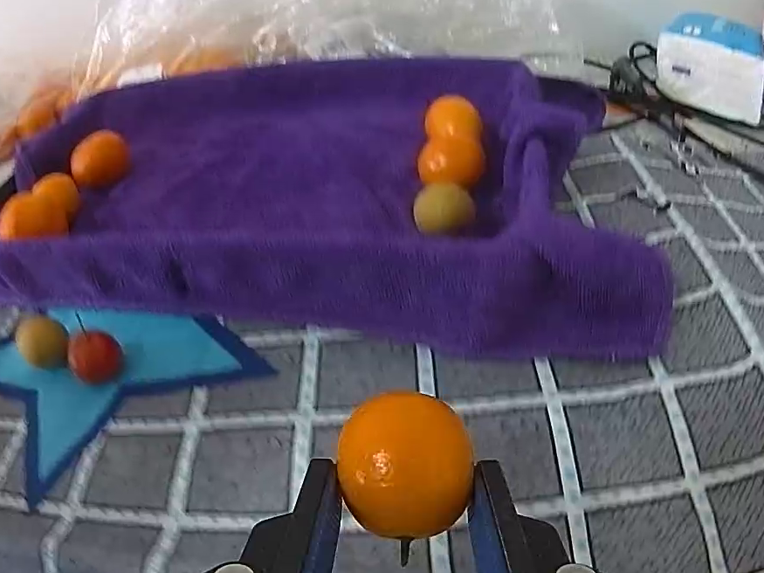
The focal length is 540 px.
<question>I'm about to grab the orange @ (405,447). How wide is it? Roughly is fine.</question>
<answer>3 centimetres.</answer>
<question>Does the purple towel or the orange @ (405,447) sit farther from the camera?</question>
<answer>The purple towel.</answer>
